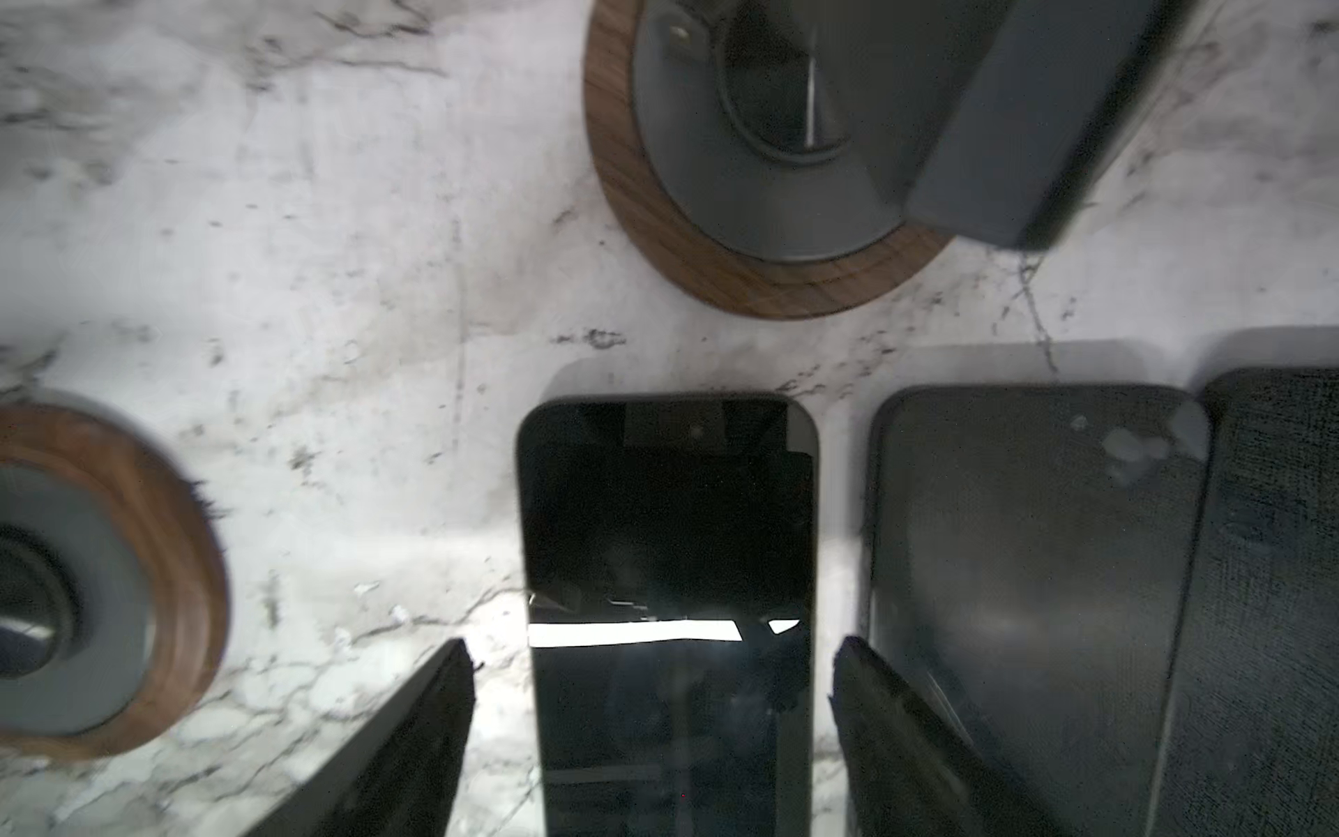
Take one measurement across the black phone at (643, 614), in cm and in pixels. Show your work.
Real size ≈ 7.2 cm
Endpoints: (528, 614), (814, 614)
Size in the image = 814 − 528 = 286 px
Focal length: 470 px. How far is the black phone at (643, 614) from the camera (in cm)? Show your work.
Distance from the camera = focal length × real size ÷ size in the image = 470 × 7.2 ÷ 286 = 11.8 cm
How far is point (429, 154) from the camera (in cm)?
11.1
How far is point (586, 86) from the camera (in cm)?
10.5
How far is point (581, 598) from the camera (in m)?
0.118
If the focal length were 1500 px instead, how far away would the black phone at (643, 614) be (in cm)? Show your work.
Distance from the camera = focal length × real size ÷ size in the image = 1500 × 7.2 ÷ 286 = 37.8 cm
